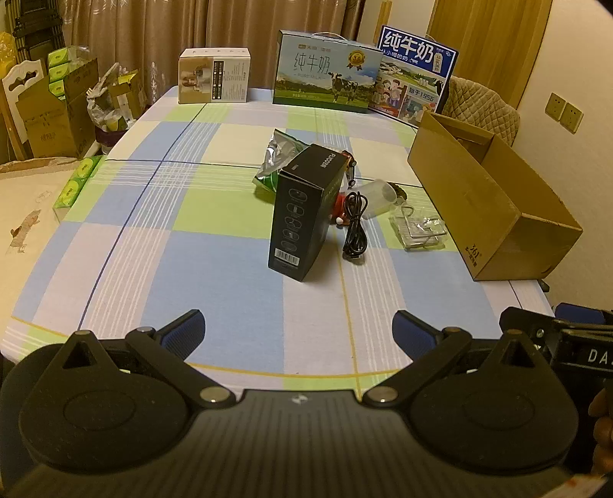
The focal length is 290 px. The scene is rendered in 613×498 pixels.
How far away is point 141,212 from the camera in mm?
364

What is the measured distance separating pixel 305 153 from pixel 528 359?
0.258 metres

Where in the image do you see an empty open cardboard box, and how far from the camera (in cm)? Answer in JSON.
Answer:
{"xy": [494, 199], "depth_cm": 32.2}

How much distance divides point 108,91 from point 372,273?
1246 mm

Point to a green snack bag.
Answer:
[278,161]

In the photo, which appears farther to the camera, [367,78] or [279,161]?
[367,78]

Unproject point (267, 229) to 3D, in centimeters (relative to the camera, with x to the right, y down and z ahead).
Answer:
(-4.1, -1.8, 37.9)

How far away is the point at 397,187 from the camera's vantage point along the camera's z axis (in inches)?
19.04

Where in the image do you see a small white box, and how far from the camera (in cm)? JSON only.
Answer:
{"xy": [213, 76], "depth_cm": 60.8}

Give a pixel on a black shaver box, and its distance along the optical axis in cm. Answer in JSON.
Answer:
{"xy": [303, 215], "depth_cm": 26.4}

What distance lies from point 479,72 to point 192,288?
1.076 meters

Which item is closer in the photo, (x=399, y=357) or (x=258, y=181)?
(x=399, y=357)

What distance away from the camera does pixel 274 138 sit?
49.9cm

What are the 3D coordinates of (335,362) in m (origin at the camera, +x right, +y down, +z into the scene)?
(0.036, 0.117, 0.263)

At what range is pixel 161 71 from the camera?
1323 millimetres

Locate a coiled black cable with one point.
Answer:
(354,230)

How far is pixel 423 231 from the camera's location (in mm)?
391

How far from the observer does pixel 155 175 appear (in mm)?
429

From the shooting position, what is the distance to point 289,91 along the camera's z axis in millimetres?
682

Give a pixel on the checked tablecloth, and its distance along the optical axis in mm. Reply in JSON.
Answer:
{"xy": [215, 253], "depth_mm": 336}

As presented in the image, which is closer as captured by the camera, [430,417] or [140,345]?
[430,417]

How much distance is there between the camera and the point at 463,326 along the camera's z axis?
0.310 meters

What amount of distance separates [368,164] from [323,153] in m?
0.297
